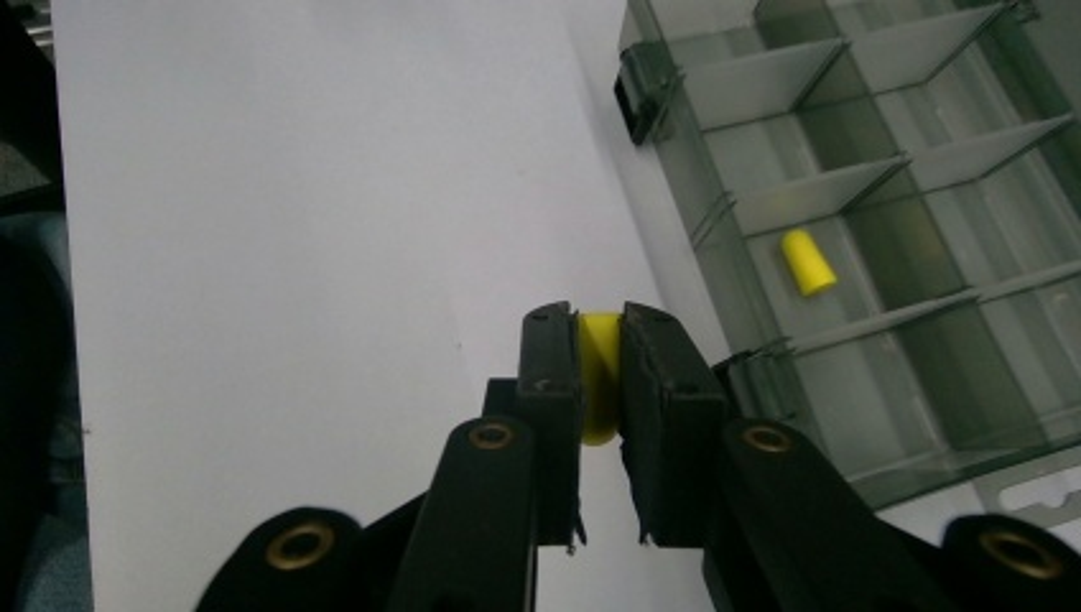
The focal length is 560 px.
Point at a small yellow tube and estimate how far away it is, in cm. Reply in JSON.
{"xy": [812, 274], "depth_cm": 19.8}
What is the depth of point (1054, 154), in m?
0.198
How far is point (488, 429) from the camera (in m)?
0.064
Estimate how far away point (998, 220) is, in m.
0.219
